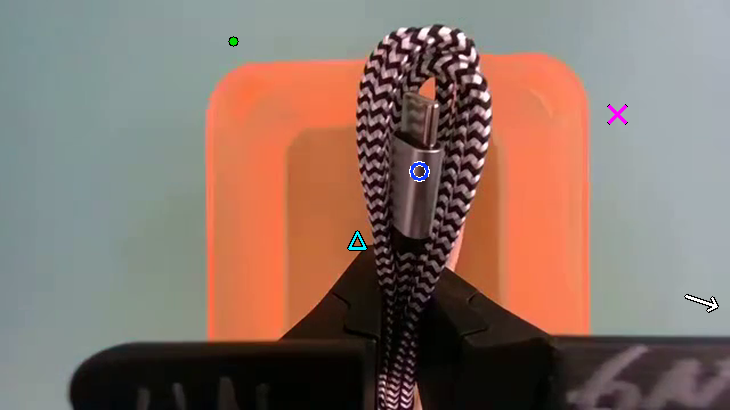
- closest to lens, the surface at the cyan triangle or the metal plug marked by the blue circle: the metal plug marked by the blue circle
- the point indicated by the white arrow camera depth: 0.16 metres
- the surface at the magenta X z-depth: 0.16 metres
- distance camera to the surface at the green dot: 0.18 metres
